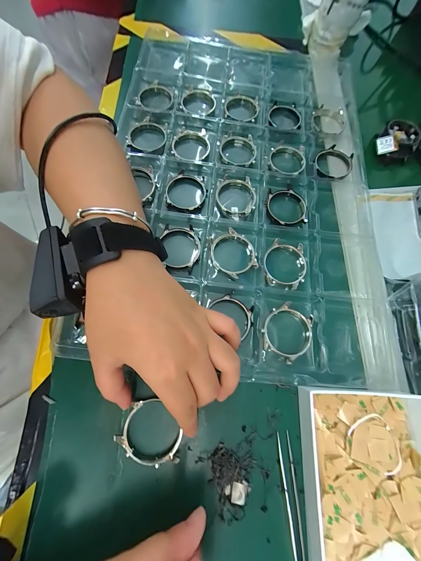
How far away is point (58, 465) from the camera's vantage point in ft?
0.571

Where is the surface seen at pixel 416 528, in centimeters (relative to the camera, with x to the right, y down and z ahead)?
(15.8, 19.0, 16.7)

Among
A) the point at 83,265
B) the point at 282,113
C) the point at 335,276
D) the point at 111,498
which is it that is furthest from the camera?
the point at 282,113

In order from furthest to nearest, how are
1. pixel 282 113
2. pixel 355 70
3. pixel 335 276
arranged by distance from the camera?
pixel 355 70
pixel 282 113
pixel 335 276

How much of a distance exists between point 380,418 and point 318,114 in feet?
1.241

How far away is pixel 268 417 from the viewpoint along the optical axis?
19.4 cm

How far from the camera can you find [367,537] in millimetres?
166

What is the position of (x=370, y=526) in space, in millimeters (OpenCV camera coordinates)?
(123, 190, 168)

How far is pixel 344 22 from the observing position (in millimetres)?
318

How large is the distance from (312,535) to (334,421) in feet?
0.267

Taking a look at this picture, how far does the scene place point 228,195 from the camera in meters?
0.265

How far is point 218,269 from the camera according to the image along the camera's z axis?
0.747ft

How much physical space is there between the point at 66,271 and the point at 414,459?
0.322 meters

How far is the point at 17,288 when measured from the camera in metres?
0.234

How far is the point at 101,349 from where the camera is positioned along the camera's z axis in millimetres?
145

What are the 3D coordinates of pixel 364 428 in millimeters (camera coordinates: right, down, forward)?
(133, 128, 189)

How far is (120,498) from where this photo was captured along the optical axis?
0.172 m

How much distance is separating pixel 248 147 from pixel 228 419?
0.312 metres

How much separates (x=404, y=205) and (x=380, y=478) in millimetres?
303

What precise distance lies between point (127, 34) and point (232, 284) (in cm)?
43.4

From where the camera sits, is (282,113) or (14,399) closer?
(14,399)

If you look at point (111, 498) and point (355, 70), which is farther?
point (355, 70)
